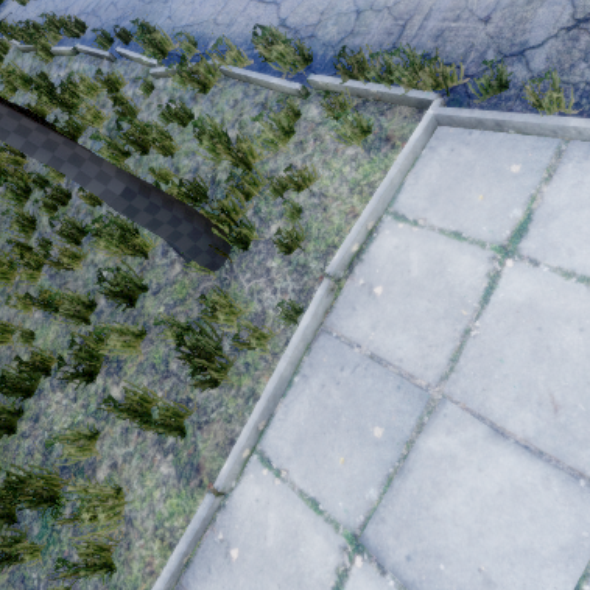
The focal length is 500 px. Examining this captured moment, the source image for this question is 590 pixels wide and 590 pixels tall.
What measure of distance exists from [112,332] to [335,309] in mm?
2112

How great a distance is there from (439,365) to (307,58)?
11.3ft

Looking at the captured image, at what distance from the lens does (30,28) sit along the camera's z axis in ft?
32.5

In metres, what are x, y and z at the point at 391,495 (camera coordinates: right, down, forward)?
(0.57, 1.15, 3.09)

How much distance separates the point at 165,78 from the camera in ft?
21.4

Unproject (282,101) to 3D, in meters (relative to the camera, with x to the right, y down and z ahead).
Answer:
(-0.12, -1.86, 4.57)

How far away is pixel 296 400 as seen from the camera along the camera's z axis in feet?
12.1

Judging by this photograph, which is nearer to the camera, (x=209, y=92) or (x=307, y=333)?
(x=307, y=333)

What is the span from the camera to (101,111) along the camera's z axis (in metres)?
6.84

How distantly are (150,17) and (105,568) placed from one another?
742 centimetres

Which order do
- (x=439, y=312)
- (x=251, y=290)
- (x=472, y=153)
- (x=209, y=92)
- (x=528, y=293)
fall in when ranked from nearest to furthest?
(x=528, y=293)
(x=439, y=312)
(x=472, y=153)
(x=251, y=290)
(x=209, y=92)

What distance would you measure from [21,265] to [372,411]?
5497 millimetres

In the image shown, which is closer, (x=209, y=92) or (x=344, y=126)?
(x=344, y=126)

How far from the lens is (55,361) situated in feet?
18.0

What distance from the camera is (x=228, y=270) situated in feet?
14.9

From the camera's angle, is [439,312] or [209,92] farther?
[209,92]

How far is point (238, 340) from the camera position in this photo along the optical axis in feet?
13.8

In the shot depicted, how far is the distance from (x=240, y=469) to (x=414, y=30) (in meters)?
3.99

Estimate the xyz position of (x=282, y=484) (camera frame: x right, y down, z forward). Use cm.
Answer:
(-8, 124, 355)

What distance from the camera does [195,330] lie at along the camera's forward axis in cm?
418

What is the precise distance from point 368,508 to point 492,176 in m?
2.32

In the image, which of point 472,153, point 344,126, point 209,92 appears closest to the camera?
point 472,153

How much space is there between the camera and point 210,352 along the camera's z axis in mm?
4221
